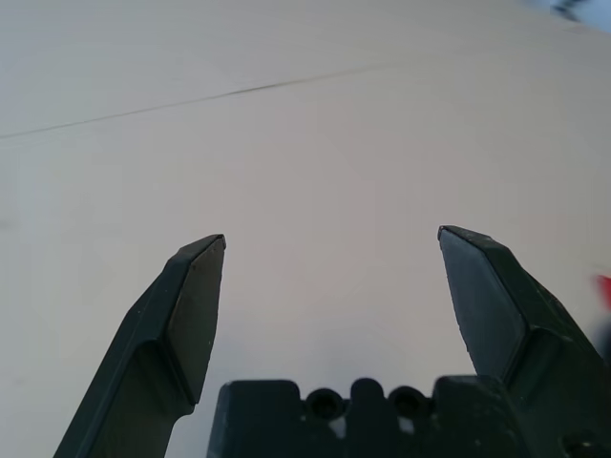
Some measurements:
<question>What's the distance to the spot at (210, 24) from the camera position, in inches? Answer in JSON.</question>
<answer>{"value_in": 20.2}</answer>
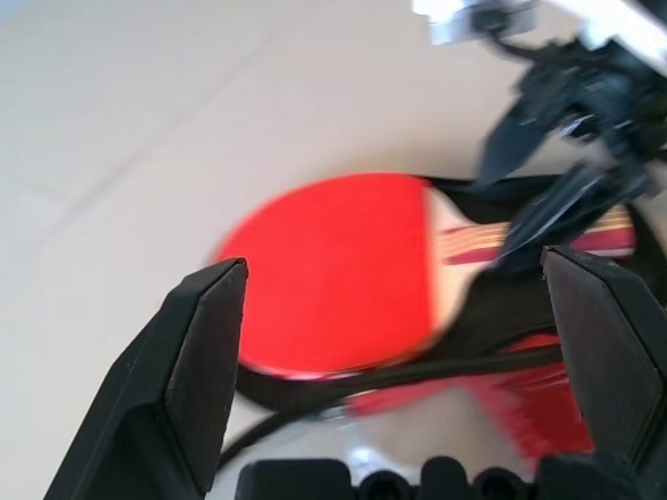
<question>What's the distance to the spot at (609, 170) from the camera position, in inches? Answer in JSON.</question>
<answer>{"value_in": 9.6}</answer>
